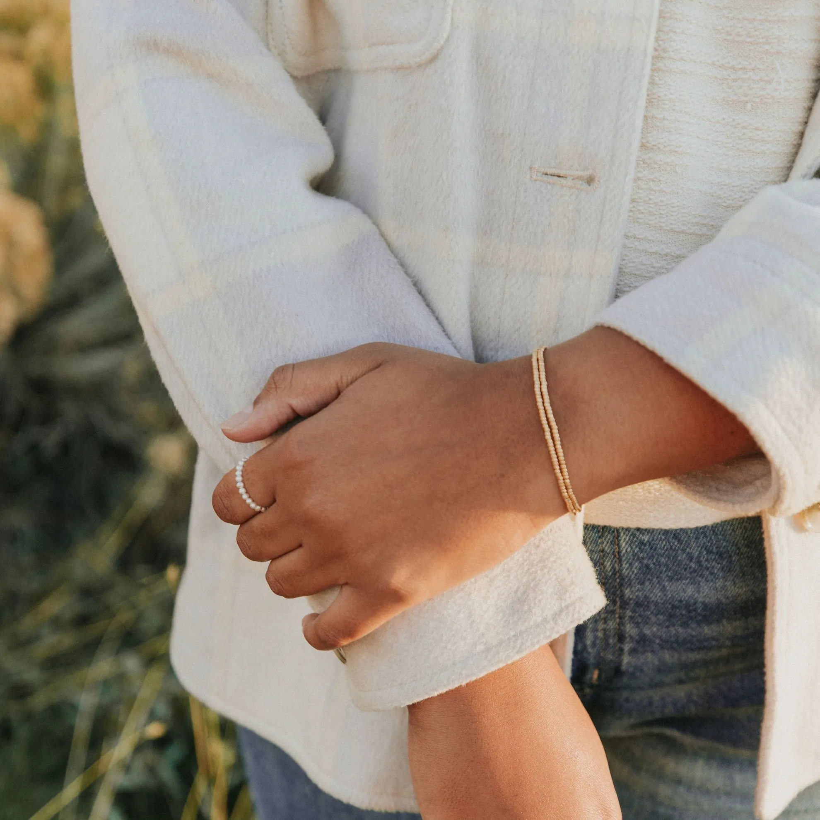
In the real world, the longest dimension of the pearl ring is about 2.0 centimeters.
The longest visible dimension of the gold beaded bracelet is 6.0 centimeters.
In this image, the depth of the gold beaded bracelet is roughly 41.2 centimeters.
